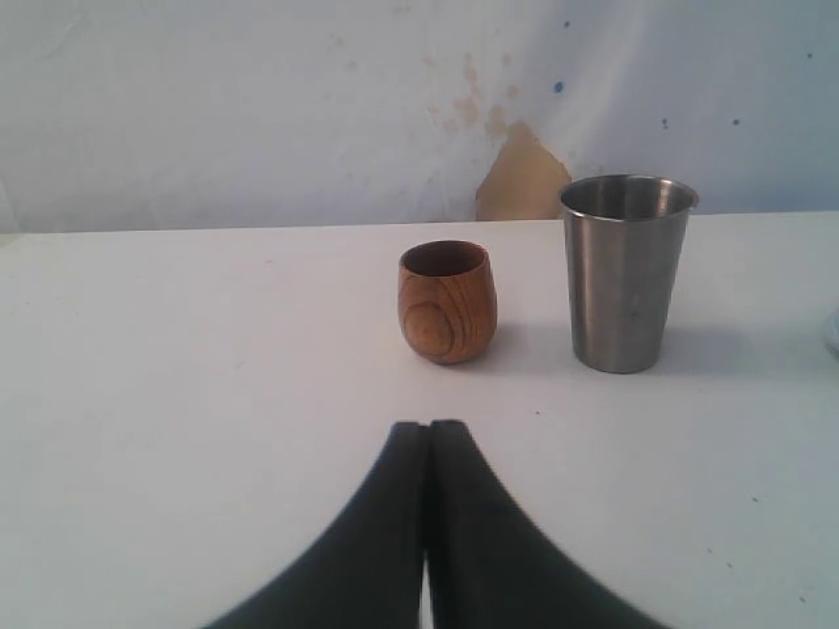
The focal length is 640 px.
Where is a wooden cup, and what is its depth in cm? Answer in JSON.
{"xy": [448, 302], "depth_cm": 42.9}
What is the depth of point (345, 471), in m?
0.376
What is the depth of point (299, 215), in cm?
78.8
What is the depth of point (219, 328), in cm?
54.3
